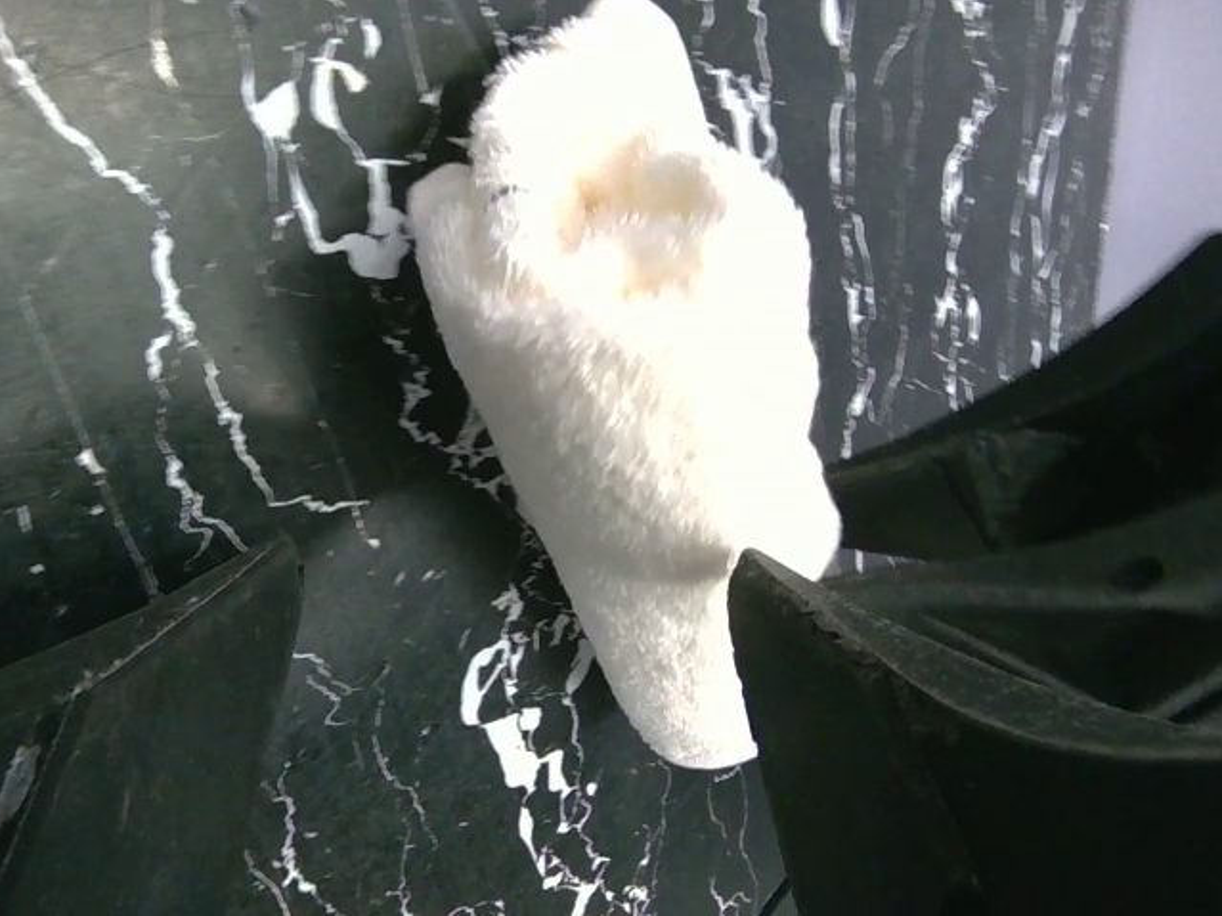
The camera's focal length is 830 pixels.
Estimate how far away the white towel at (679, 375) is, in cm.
15.2
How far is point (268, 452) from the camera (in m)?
0.152
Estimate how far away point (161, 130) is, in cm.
12.8
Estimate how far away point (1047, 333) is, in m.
0.478
